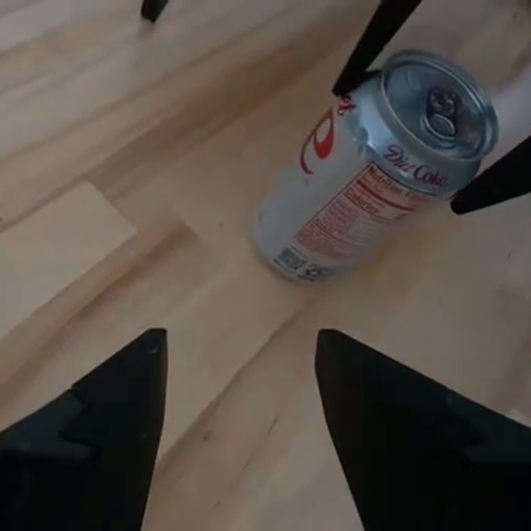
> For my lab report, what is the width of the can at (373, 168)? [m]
Approximately 0.055m
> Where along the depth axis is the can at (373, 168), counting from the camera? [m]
Approximately 0.186m
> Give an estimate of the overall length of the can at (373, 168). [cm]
Approximately 12.8cm
